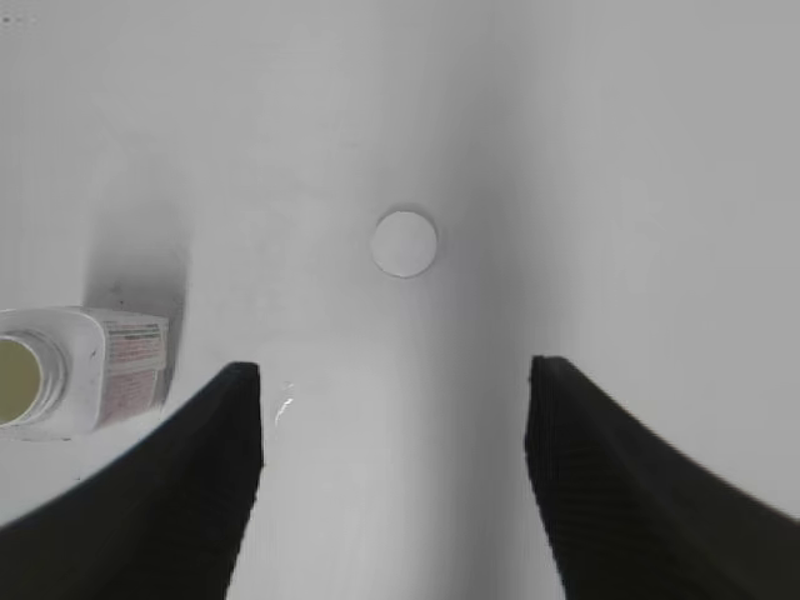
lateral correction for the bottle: Left
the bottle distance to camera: 10.4 inches
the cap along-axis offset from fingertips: 9.3 inches
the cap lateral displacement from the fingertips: Right by 0.4 inches
